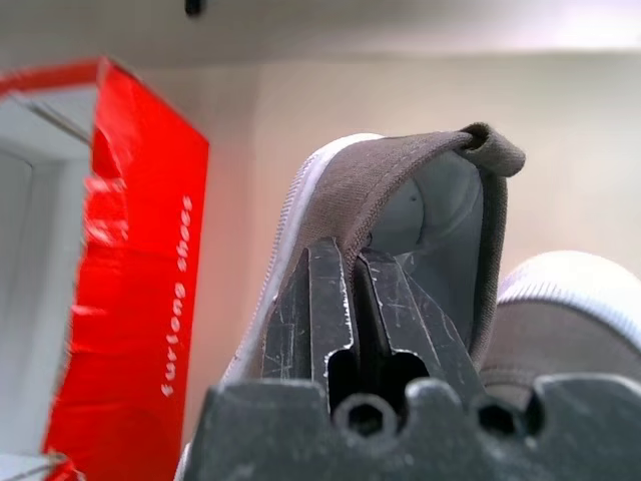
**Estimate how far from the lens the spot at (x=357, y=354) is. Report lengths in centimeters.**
6.1cm

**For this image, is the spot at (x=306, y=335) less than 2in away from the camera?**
no

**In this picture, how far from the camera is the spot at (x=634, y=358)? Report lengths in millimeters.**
146mm

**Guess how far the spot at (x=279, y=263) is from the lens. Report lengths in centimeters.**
12.3cm

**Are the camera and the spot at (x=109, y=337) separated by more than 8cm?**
yes

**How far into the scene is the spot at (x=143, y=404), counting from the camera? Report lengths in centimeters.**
19.6cm

